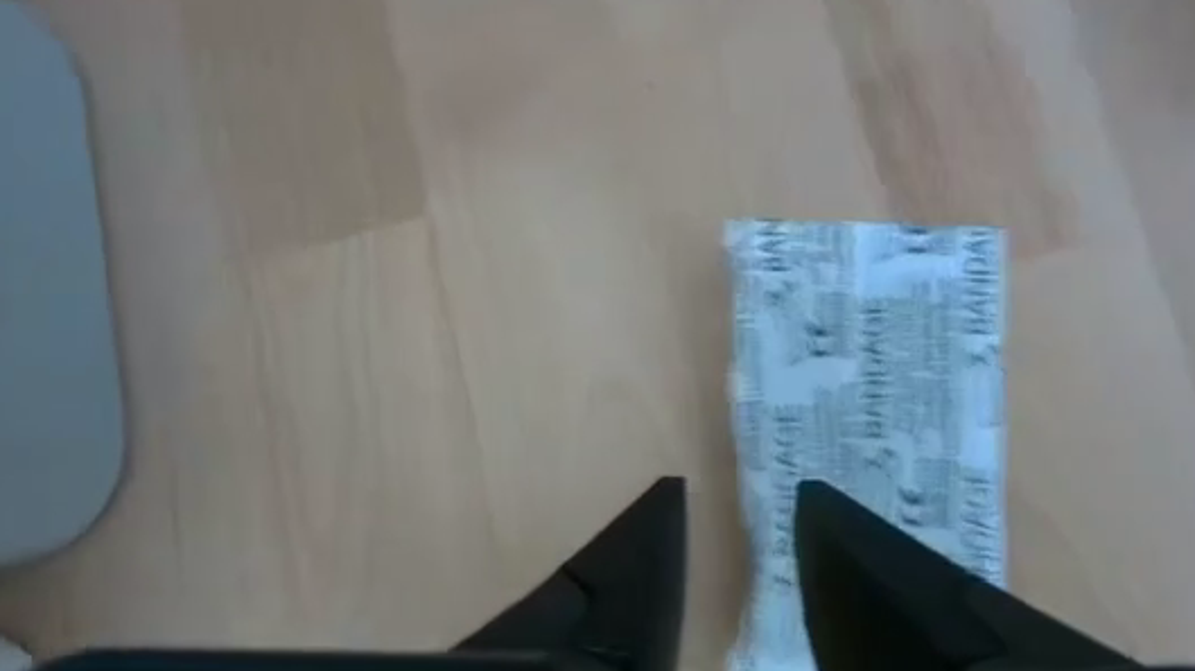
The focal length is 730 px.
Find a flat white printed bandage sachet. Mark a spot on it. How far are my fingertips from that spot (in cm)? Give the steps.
Where the fingertips would meet: at (738, 510), depth ~ 11.0 cm
Flat white printed bandage sachet: at (868, 410), depth ~ 14.3 cm
Ahead = object depth - fingertip depth = 14.3 - 11.0 = 3.3 cm
Right of the fingertips ~ 2.9 cm
Down from the fingertips ~ -1.4 cm
Straight-line distance = sqrt(ahead**2 + right**2 + down**2) = sqrt(3.3**2 + 2.9**2 + (-1.4)**2) = 4.6 cm
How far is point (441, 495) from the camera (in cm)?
14.9
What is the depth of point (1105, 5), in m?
0.15
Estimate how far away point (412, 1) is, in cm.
16.1
